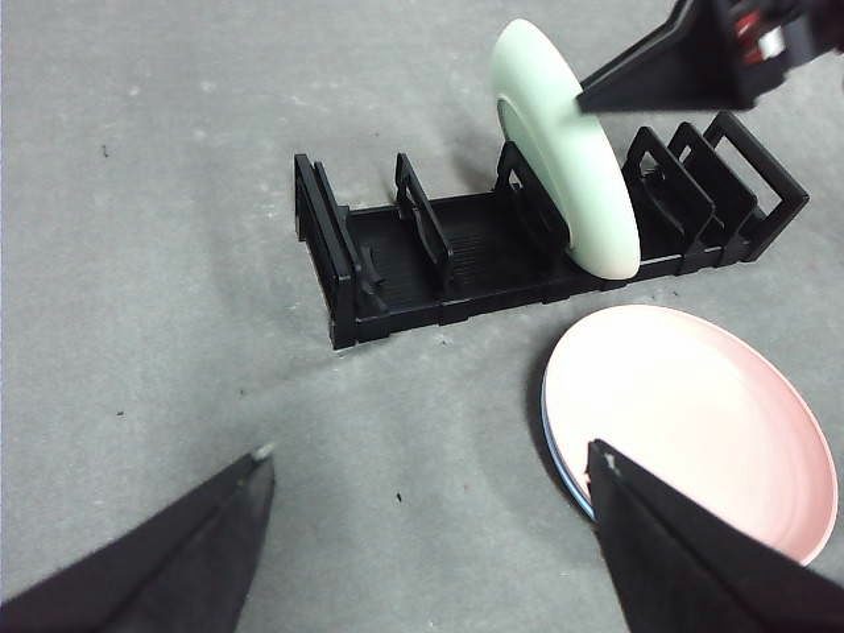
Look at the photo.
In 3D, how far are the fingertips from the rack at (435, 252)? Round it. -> About 31 centimeters.
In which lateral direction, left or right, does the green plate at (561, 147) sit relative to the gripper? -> Right.
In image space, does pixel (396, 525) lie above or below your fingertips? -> Below.
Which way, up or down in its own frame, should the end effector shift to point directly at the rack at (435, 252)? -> Down.
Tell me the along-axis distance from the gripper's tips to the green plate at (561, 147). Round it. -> About 26 centimeters.
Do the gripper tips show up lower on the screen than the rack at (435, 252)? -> Yes.
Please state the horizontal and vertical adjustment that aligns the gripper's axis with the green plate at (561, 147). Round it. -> Right 7 centimeters / up 4 centimeters.
